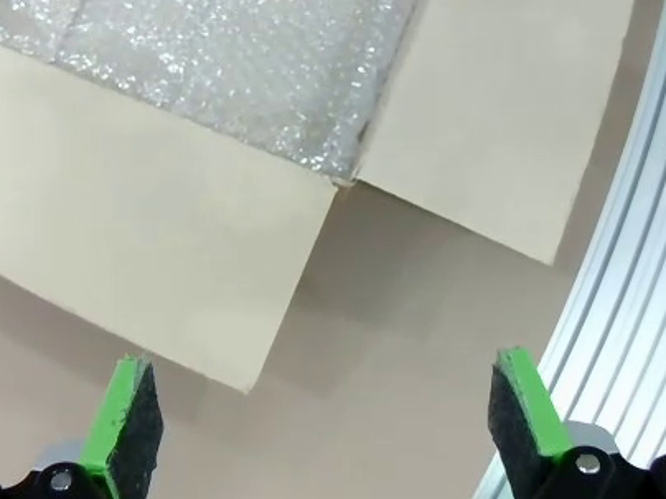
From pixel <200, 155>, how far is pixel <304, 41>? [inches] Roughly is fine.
Around 5 in.
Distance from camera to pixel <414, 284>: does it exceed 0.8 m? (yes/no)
No.
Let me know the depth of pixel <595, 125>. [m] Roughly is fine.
Around 0.31 m.
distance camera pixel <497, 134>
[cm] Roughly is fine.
Around 30 cm.
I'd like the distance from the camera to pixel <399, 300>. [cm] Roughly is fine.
Around 39 cm.
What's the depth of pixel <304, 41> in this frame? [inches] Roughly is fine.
Around 15 in.
